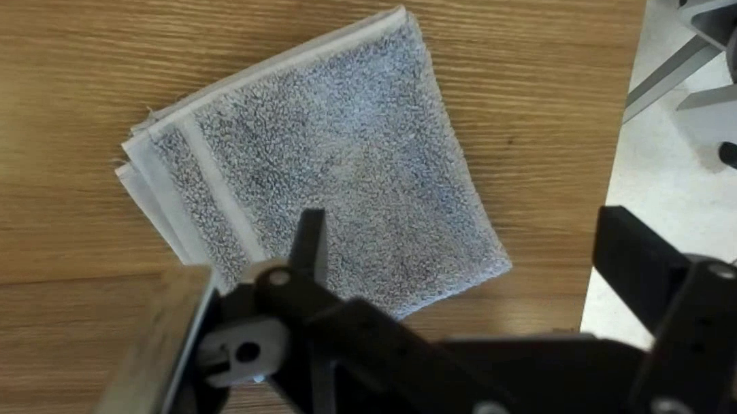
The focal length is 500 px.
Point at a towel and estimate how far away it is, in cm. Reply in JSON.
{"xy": [320, 130], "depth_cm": 28.7}
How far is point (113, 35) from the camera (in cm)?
27.8
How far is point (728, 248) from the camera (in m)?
1.220
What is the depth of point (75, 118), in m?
0.290
